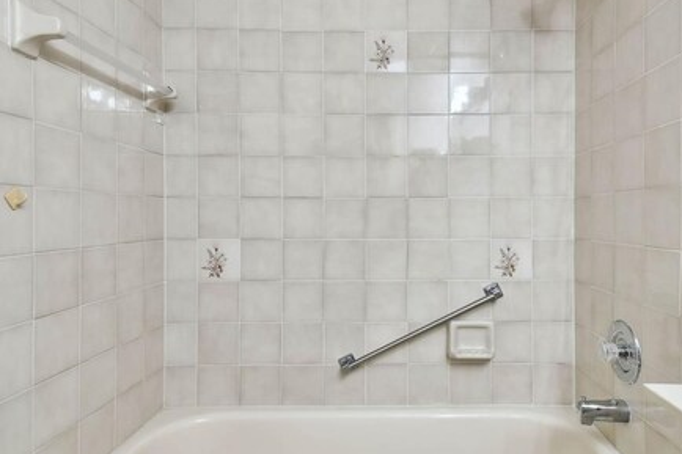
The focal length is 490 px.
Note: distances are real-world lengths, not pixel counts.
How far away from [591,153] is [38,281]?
1.61 m

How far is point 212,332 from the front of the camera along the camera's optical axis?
1859 millimetres

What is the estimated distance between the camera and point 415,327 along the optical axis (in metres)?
1.79

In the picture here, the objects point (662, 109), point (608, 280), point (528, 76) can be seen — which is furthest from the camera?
point (528, 76)

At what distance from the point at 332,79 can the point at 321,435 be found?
4.13ft

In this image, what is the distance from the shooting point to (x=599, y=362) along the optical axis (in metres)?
1.54

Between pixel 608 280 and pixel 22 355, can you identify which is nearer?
pixel 22 355

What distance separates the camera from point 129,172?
1.60m

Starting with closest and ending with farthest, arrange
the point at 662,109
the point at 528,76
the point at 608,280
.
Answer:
1. the point at 662,109
2. the point at 608,280
3. the point at 528,76

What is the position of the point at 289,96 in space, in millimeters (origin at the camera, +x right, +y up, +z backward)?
(-179, 475, -1793)

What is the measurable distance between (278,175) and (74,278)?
28.6 inches

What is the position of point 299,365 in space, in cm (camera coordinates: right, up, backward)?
(-14, -49, -183)

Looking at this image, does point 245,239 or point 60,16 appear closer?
point 60,16

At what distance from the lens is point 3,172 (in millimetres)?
1096

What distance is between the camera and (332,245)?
1.81m

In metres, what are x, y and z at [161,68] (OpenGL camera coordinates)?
(-0.64, 0.58, -1.83)

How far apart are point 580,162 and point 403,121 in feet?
2.13

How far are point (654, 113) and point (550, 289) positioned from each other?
30.3 inches

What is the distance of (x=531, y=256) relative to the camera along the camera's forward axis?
174 centimetres

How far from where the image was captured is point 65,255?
4.26ft

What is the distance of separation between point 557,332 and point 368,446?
2.57ft

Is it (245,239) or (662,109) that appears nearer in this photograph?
(662,109)

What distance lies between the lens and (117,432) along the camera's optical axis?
1579mm
